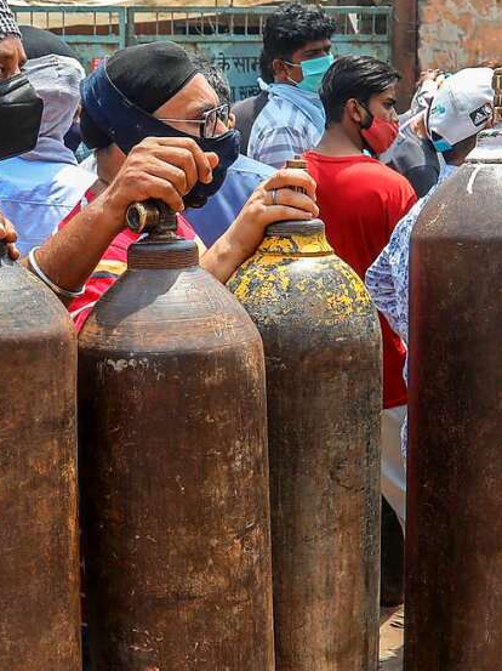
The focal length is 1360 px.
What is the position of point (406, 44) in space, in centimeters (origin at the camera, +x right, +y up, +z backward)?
(165, 308, -1453)

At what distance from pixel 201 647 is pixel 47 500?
320 mm

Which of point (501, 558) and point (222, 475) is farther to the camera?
point (501, 558)

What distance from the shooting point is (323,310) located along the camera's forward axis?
2.23 metres

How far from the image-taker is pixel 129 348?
6.38ft

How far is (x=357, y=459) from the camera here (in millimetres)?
2268

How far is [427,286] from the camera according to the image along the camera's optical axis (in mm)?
2375

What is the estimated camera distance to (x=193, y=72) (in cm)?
338

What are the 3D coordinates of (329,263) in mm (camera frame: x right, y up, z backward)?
(133, 121, -2315)

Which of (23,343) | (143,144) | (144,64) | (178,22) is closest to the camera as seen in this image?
(23,343)

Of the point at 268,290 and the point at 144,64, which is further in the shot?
the point at 144,64

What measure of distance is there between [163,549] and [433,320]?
70 cm

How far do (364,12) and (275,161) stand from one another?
8.48 meters

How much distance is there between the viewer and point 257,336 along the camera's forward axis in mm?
2018

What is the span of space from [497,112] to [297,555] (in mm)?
901

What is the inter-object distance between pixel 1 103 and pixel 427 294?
121cm

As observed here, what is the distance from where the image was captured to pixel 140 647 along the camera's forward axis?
1.97 metres

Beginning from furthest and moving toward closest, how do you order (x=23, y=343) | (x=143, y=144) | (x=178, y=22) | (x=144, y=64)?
1. (x=178, y=22)
2. (x=144, y=64)
3. (x=143, y=144)
4. (x=23, y=343)

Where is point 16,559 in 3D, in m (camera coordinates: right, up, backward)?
(-0.32, -0.30, -1.83)

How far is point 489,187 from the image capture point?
92.6 inches

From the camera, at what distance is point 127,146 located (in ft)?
11.3

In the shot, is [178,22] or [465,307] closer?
[465,307]

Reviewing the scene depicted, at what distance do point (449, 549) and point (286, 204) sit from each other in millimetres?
671
